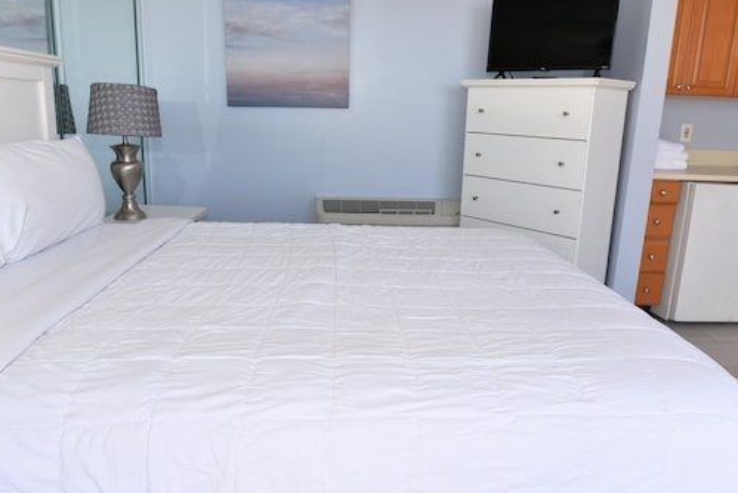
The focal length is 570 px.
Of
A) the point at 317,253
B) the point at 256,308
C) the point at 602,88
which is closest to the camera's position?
the point at 256,308

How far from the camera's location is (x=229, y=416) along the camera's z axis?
1.05 metres

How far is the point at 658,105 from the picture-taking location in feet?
10.2

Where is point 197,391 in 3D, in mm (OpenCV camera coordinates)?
(-330, 279, 1099)

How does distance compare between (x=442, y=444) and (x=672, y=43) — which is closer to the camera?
(x=442, y=444)

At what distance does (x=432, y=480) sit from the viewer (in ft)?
3.44

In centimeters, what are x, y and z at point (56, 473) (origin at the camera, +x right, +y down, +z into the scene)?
(-56, 41, 103)

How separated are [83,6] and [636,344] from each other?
307 centimetres

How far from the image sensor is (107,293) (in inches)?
62.1

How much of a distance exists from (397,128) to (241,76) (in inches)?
42.2

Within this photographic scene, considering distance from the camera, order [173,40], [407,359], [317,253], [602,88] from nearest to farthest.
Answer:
[407,359] < [317,253] < [602,88] < [173,40]

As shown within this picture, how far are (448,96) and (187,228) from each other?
214 cm

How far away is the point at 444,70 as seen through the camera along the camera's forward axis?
3.76 meters

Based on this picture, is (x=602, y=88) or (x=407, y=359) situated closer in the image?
(x=407, y=359)

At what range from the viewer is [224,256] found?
1978 mm

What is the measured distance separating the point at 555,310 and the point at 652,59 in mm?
2116

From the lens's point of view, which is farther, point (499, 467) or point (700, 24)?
point (700, 24)

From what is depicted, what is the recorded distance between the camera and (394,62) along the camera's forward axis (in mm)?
3722

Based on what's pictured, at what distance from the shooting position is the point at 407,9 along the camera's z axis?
3652mm

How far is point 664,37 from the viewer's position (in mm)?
2991

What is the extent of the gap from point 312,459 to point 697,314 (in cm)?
308

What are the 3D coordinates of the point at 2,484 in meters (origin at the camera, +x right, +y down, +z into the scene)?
(-0.66, 0.43, 1.03)

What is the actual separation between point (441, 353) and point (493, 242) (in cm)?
112
